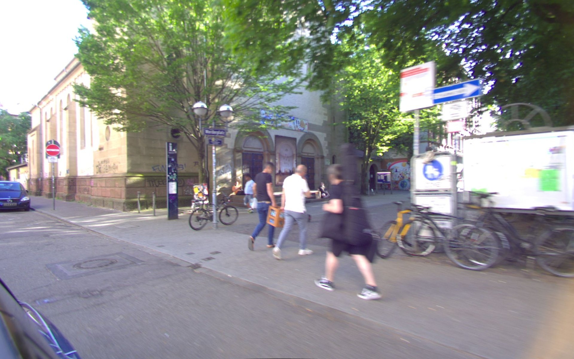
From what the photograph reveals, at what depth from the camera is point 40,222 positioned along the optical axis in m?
10.4

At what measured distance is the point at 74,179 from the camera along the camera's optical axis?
21.0 meters

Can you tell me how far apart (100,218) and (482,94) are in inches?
480

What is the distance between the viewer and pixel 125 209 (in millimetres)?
13370

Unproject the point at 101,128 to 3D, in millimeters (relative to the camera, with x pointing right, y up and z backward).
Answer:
(-9793, 2599, -16108)

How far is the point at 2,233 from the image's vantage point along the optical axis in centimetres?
799

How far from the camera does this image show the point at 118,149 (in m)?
14.5

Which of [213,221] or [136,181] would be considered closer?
[213,221]

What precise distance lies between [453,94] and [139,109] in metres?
11.2

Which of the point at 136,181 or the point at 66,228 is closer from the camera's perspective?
the point at 66,228

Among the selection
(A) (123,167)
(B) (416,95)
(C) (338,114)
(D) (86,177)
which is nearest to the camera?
(B) (416,95)

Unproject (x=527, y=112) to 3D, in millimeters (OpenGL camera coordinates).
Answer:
(3588, 942, -4363)

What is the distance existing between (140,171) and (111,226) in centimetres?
566

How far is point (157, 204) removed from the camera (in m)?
14.6

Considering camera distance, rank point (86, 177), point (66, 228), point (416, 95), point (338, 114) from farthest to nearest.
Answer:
point (338, 114)
point (86, 177)
point (66, 228)
point (416, 95)

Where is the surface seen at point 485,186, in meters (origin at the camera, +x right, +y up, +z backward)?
(3.18, -0.13, -4.68)

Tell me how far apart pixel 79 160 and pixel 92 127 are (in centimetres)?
520

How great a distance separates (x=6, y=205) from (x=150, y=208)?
26.0ft

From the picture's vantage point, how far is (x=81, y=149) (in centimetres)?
2044

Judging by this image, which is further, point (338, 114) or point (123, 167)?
point (338, 114)

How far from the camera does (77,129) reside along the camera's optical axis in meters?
21.2

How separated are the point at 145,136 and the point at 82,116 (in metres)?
9.89

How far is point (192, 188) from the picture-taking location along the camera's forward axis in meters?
16.1
